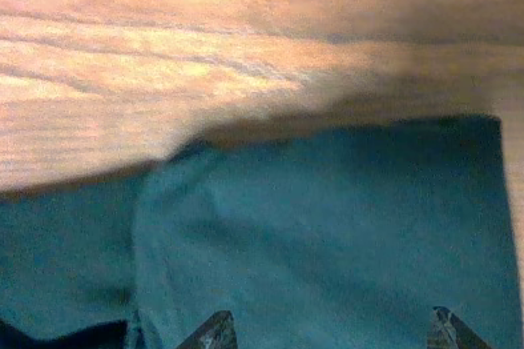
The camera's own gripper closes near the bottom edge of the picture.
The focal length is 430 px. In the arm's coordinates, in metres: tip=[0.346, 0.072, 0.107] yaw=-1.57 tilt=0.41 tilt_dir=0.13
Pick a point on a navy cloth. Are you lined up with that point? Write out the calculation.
Navy cloth: pixel (325, 233)
Spot straight below the gripper: (342, 253)
Gap right in the picture ≈ -0.009 m
Gap up in the picture ≈ 0.009 m
Picture right, in the arm's axes = (cos(yaw), sin(yaw)) = (cos(-1.57), sin(-1.57)) = (0.001, -1.000)
Picture up, in the arm's axes = (-sin(yaw), cos(yaw)) = (1.000, 0.001)
Move = gap right × picture right + gap up × picture up = -0.009 × (0.001, -1.000) + 0.009 × (1.000, 0.001) = (0.009, 0.009) m
New position = tip + move = (0.346, 0.072) + (0.009, 0.009) = (0.355, 0.081) m
Length of the move = √(0.009² + 0.009²) = 0.013 m
Lined up (within 0.02 m)? 0.013 < 0.02, so yes
